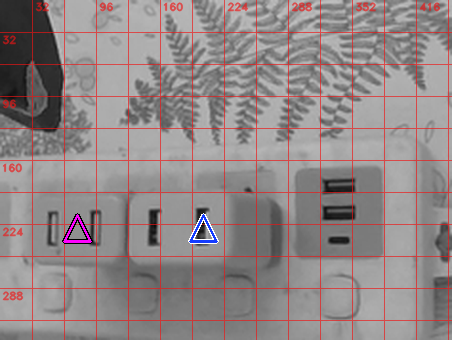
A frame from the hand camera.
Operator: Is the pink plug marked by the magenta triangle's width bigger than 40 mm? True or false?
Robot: false
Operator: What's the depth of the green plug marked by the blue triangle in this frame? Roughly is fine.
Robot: Looking through the camera, the green plug marked by the blue triangle is about 249 mm away.
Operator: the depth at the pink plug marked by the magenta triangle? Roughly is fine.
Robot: In this image, the depth of the pink plug marked by the magenta triangle is roughly 264 mm.
